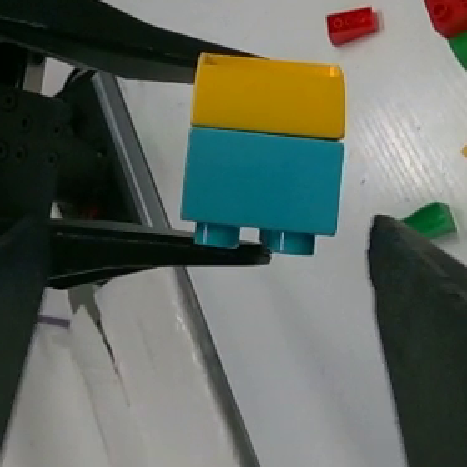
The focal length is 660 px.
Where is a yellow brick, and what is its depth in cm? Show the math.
Position in the image: (259, 95)
Endpoints: (194, 89), (345, 103)
Size in pixels = √((345 − 194)² + (103 − 89)²) = 152 px
Real size ≈ 3.3 cm
Depth = focal length × real size ÷ size in pixels = 660 × 3.3 ÷ 152 = 14.3 cm
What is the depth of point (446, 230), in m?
0.39
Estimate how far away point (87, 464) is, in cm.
56.5
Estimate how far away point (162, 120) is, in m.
0.57
